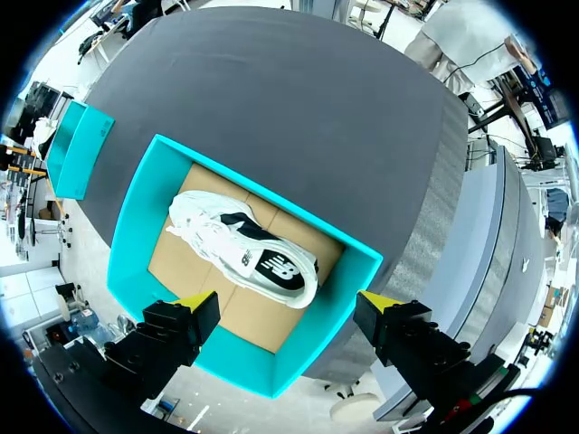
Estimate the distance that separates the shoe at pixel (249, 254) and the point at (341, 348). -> Close to 31.6 cm.
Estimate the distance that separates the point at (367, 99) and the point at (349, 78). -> Close to 7.4 cm.
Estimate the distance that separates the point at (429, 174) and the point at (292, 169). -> Close to 33.0 cm.
